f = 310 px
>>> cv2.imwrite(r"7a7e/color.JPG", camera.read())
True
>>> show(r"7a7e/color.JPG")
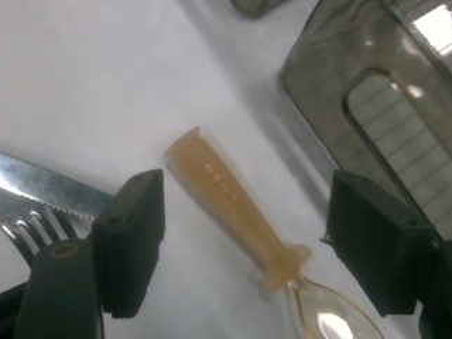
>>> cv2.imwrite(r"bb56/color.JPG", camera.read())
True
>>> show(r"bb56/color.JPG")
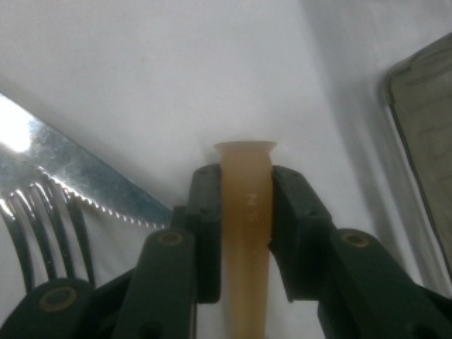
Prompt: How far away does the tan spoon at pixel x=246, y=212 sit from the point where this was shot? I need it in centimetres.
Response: 8.4

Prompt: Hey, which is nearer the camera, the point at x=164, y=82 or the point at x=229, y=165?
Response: point at x=229, y=165

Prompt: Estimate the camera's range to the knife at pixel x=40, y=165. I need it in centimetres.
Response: 10.0

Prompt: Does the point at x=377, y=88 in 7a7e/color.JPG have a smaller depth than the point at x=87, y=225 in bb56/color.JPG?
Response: No.

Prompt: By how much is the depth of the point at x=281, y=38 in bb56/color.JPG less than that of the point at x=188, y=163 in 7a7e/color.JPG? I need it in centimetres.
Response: 2.1

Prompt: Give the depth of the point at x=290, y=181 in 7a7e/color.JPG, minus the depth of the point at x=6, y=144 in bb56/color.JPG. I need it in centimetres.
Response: 5.7

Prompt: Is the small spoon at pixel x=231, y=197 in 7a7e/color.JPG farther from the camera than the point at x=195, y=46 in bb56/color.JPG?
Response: Yes.

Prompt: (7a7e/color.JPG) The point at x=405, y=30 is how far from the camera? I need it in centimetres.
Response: 8.8

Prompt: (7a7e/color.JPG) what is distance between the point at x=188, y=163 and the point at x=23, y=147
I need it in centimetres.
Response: 7.8

